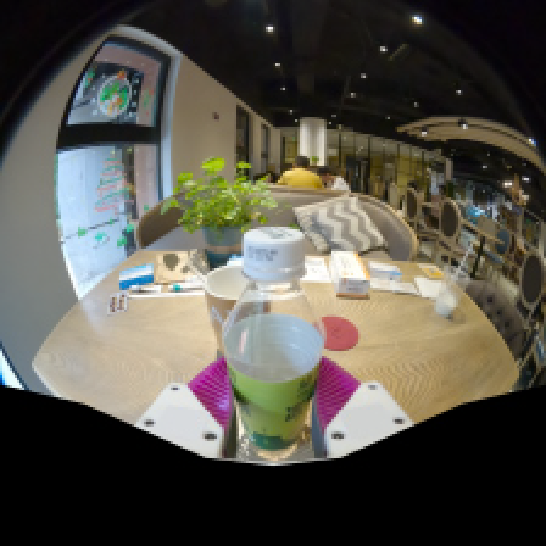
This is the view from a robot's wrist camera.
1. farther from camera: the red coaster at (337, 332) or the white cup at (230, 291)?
Seen from the camera, of the red coaster at (337, 332) and the white cup at (230, 291) the further one is the red coaster.
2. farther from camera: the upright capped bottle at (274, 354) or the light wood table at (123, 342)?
Seen from the camera, of the upright capped bottle at (274, 354) and the light wood table at (123, 342) the further one is the light wood table.
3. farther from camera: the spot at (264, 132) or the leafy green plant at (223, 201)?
Seen from the camera, of the spot at (264, 132) and the leafy green plant at (223, 201) the further one is the spot at (264, 132).
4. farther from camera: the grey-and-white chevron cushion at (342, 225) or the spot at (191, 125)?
Seen from the camera, of the grey-and-white chevron cushion at (342, 225) and the spot at (191, 125) the further one is the spot at (191, 125).
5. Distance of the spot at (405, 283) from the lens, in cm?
The distance from the camera to the spot at (405, 283) is 52.6 cm.
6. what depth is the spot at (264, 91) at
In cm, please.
The spot at (264, 91) appears at a camera distance of 335.6 cm.
